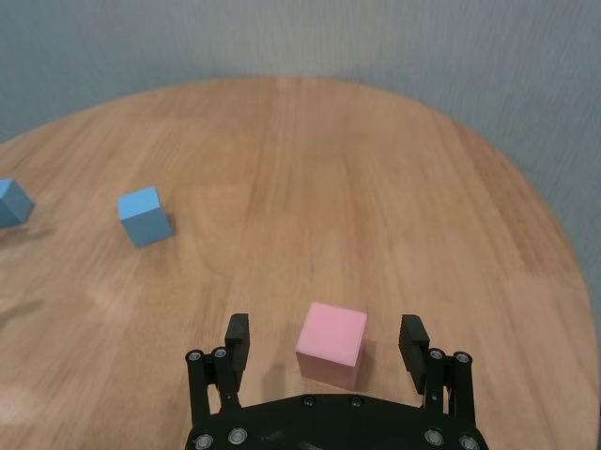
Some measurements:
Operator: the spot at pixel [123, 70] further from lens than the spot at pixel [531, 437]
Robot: Yes
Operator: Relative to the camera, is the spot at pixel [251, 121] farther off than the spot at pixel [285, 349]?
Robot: Yes
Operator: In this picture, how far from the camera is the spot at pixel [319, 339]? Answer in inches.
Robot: Estimated at 7.3 inches.
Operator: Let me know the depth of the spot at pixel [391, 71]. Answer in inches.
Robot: 18.0 inches, roughly.
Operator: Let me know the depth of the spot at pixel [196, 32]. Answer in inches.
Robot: I'd say 19.6 inches.
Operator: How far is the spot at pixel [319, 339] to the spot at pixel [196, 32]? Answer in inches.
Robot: It comes to 18.6 inches.
